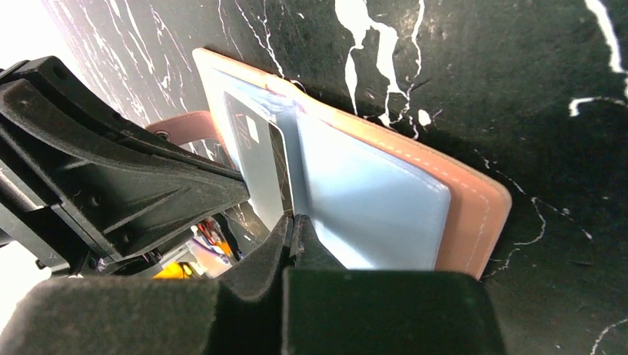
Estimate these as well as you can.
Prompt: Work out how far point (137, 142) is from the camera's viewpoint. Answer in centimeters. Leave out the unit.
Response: 17.8

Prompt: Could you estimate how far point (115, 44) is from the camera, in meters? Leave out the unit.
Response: 0.284

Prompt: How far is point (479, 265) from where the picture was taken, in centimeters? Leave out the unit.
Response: 9.7

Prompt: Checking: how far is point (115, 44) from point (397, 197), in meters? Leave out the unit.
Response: 0.293

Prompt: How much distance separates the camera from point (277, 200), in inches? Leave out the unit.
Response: 6.5

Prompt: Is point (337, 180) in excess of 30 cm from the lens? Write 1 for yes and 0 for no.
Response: 0

